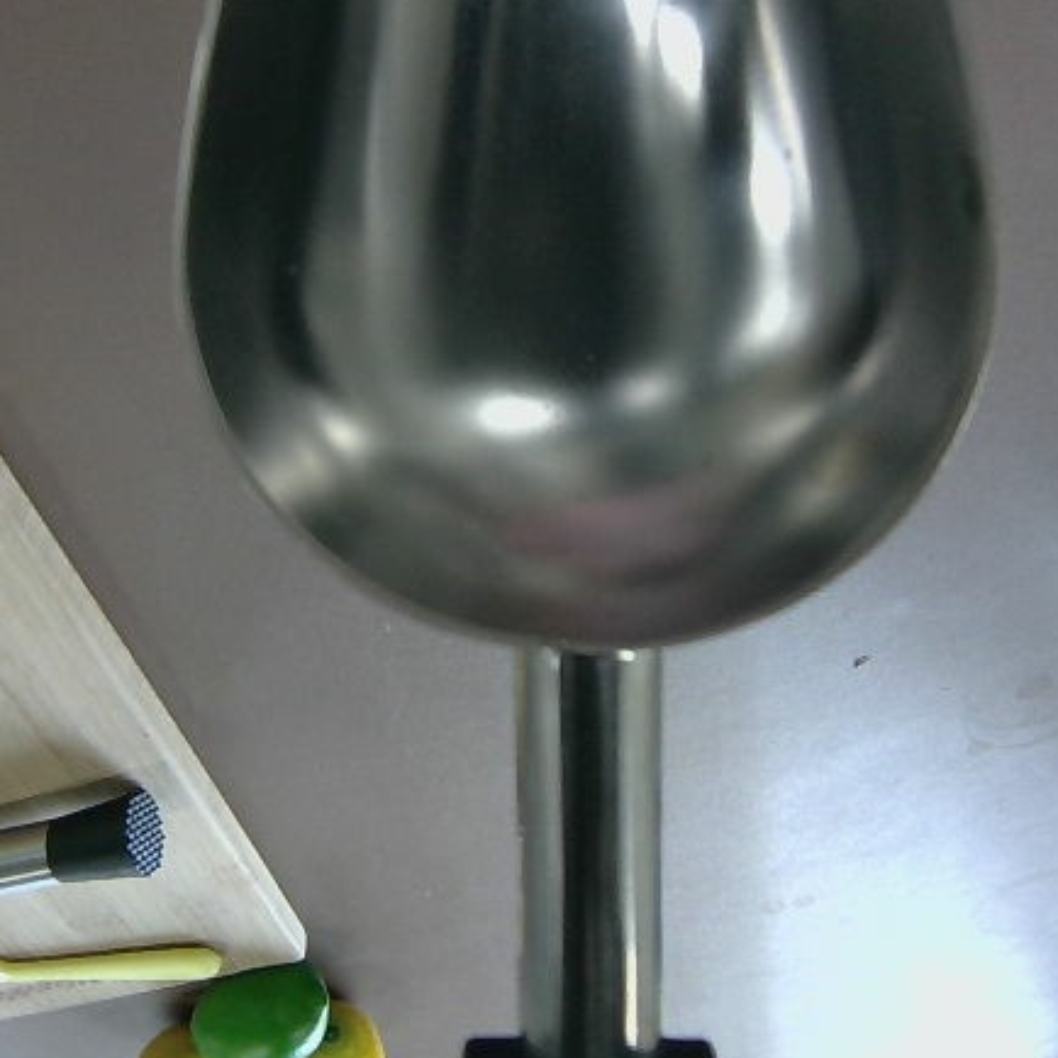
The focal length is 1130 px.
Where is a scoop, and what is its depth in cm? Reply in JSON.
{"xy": [588, 210], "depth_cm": 11.7}
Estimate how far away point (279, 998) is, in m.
0.535
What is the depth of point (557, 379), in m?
0.119
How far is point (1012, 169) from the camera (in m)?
0.318
